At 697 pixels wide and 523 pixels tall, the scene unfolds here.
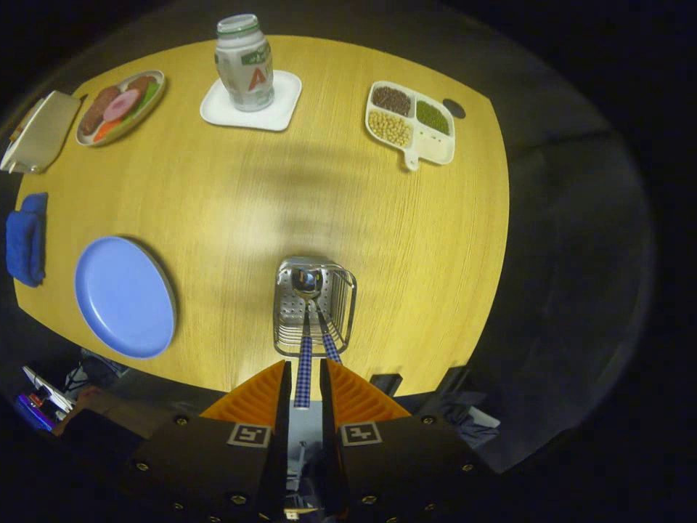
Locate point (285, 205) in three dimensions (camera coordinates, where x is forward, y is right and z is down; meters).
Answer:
(0.293, -0.079, -0.083)

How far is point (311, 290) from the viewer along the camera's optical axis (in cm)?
31.1

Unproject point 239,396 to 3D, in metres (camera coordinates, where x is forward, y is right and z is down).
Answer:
(0.084, -0.047, 0.071)

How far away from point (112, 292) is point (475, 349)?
682 millimetres

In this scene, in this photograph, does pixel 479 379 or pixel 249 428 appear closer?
pixel 249 428

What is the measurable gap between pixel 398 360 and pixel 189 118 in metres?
0.569

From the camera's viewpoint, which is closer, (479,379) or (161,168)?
(161,168)

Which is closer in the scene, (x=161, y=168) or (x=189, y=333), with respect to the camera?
(x=161, y=168)

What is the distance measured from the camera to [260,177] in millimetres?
280

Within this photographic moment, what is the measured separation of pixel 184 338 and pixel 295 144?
36.7cm

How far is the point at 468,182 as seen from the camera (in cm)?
35.7

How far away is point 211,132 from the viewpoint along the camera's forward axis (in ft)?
0.824

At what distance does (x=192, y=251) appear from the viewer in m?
0.271

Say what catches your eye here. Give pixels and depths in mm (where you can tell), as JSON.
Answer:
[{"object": "folded blue cloth", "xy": [26, 238]}, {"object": "bottle", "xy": [244, 65]}, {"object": "blue plate", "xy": [125, 296], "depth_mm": 239}, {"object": "white box", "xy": [42, 131]}, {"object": "spoon", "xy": [306, 280], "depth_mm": 307}, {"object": "wire cutlery holder", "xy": [342, 299]}]

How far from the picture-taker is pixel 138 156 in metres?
0.221

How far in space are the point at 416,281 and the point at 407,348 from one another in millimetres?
134

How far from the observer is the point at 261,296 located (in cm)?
30.2

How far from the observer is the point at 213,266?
281mm
